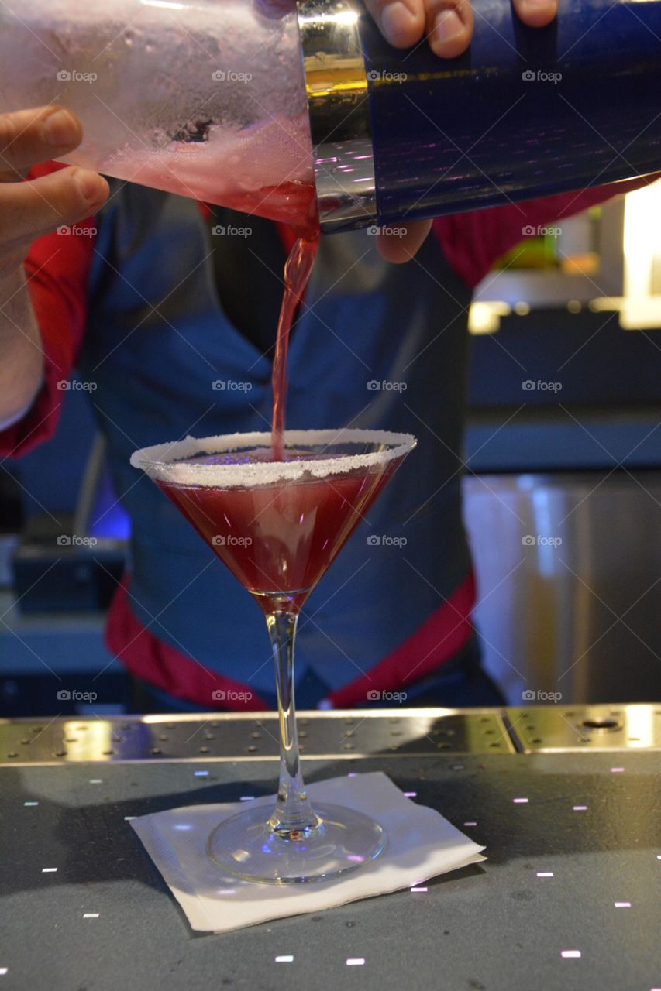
At its longest, the pouring liquid stream measures roughly 4.5 in.
The picture puts the glass stem at a depth of 25.1 in.
The estimated length of the sugared rim is 4.3 in.
The length of the martini glass is about 7.1 in.
Taking its longest dimension, the glass stem measures about 3.6 in.
